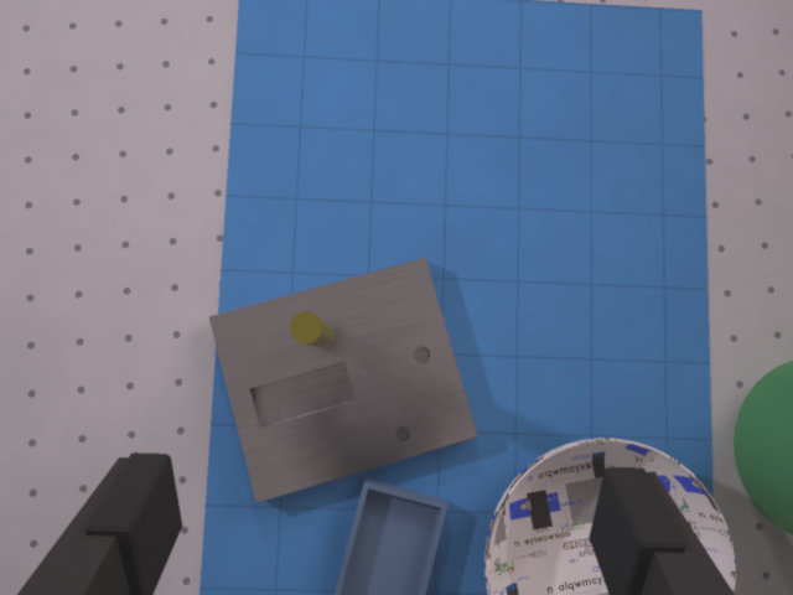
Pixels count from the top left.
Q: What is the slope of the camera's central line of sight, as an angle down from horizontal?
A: 83 deg
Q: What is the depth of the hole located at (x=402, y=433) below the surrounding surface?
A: 0.6 cm
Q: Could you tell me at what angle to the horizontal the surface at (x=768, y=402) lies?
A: 90 deg
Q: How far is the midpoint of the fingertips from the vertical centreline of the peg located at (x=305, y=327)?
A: 4.7 cm
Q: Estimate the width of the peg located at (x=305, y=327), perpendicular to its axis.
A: 1.2 cm
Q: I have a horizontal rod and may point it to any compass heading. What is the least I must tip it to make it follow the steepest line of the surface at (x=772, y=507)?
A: 90 deg
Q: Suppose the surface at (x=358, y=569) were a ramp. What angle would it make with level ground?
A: 0 deg
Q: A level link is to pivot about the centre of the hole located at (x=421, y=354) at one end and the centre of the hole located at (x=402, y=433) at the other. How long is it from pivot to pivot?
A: 3.9 cm
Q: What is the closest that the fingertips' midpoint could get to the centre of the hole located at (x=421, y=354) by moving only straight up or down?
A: 3.5 cm
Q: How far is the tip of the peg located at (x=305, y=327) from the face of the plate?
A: 6.8 cm
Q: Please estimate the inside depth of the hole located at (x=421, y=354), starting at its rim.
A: 0.7 cm
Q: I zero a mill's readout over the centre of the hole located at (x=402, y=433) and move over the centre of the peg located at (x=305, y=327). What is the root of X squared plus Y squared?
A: 6.3 cm
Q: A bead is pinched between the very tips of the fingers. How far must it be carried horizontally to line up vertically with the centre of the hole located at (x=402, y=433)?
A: 1.6 cm
